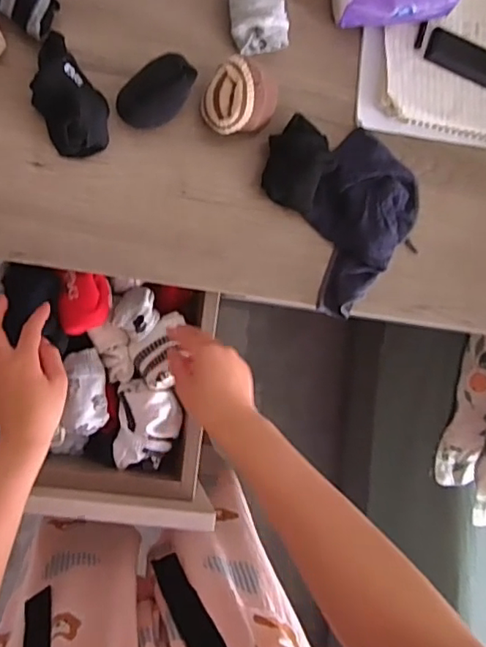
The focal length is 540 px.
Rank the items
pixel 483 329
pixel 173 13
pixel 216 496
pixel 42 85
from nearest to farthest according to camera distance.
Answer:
pixel 42 85, pixel 173 13, pixel 483 329, pixel 216 496

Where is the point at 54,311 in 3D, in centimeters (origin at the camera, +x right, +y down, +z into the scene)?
(-20.7, -1.6, 57.0)

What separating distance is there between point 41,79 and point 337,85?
12.72 inches

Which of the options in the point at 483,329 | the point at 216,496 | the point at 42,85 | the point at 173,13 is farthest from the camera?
the point at 216,496

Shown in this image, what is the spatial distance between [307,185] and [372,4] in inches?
7.91

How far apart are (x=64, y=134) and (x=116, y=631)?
0.466 meters

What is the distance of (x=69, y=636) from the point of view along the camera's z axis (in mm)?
561

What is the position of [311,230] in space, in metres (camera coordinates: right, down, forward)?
(0.069, -0.105, 0.585)

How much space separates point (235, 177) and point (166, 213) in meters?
0.085

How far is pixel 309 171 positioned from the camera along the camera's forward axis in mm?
548

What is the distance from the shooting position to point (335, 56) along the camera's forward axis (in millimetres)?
592

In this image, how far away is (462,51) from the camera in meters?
0.606

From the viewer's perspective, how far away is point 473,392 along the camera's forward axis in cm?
85.0

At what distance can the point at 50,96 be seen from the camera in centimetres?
48.2

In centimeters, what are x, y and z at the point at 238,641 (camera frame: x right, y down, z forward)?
(-1.0, 26.8, 52.4)

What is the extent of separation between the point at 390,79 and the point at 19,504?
557mm

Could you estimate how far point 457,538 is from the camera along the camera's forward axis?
900 millimetres

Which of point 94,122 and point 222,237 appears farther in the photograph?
point 222,237

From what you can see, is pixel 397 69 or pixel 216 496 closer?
pixel 397 69

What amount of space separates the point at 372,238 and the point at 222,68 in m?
0.233

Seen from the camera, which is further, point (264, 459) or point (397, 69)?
point (397, 69)

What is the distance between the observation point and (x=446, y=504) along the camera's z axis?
0.902 m

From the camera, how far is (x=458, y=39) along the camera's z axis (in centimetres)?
60.0
